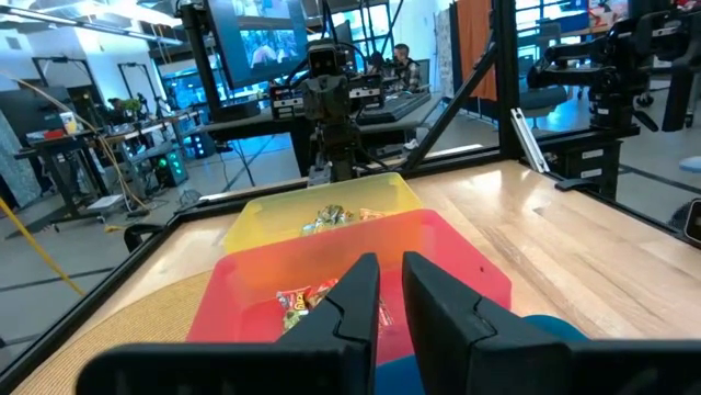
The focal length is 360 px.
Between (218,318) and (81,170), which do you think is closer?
(218,318)

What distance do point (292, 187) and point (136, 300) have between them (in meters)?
0.424

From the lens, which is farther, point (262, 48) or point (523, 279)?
point (262, 48)

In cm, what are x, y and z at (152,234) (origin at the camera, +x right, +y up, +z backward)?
(-40.1, -6.6, -70.5)

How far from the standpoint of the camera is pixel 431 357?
0.079m

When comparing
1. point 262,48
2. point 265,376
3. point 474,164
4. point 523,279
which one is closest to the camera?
point 265,376

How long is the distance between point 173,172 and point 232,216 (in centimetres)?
406.1

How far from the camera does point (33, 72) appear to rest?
434.3 centimetres

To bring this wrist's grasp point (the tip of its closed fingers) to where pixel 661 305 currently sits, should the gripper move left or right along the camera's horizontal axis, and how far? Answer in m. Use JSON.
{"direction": "right", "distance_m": 0.262}

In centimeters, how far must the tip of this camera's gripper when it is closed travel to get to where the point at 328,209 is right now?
47.5

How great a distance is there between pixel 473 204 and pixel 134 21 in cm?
580.4

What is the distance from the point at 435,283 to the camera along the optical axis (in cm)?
8.2

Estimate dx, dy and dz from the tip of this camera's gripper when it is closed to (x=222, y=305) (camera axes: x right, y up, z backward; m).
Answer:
(-0.145, -0.088, -0.255)

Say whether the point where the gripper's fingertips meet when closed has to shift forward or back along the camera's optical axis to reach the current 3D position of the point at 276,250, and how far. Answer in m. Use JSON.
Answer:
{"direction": "forward", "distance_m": 0.308}

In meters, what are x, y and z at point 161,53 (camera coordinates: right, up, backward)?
(-2.649, 2.041, -4.851)

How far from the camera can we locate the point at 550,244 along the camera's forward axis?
1.424 feet

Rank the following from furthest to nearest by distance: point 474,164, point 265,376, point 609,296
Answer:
point 474,164, point 609,296, point 265,376

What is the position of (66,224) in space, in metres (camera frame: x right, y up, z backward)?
(-3.314, -0.266, -4.047)

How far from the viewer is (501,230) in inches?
19.13

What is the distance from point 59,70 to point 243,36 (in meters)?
4.719

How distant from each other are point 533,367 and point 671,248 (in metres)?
0.473

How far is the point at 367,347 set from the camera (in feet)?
0.202

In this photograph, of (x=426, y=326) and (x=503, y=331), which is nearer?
(x=503, y=331)

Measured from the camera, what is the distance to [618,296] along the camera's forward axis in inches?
12.97

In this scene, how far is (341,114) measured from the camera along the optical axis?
56.1 cm

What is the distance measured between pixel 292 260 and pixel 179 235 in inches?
15.88

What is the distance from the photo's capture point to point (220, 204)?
801 millimetres
